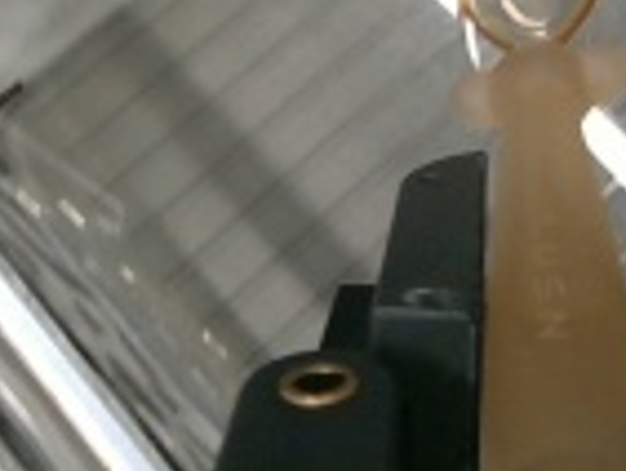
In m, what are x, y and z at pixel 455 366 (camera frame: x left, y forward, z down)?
(-0.011, 0.073, 0.010)

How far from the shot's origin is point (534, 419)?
0.080m

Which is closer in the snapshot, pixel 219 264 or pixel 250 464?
pixel 250 464

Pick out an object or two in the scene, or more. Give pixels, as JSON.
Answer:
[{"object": "translucent peach plastic spoon", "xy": [539, 228]}]

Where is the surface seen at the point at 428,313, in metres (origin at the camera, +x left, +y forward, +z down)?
(-0.009, 0.073, 0.006)

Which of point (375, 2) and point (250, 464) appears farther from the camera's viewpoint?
point (375, 2)

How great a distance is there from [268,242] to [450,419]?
101 mm

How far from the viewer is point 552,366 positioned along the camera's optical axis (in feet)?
0.271

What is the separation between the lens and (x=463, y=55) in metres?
0.172

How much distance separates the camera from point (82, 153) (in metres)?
0.183

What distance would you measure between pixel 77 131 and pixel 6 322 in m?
0.036

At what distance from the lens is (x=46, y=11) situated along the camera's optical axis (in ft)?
0.624

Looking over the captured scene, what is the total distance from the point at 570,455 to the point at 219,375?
98 mm

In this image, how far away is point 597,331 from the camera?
8.4cm

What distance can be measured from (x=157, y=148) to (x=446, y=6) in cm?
5.9

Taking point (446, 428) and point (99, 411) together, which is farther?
point (99, 411)

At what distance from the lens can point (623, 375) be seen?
0.266 feet

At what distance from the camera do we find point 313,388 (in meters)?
0.071
